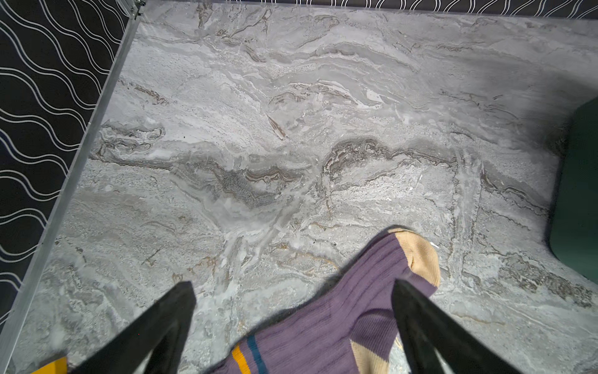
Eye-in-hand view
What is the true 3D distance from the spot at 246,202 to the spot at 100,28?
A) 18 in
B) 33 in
A

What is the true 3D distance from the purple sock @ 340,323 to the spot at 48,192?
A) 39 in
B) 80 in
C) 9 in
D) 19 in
D

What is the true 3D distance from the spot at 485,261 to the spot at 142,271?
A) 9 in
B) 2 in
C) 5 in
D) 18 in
D

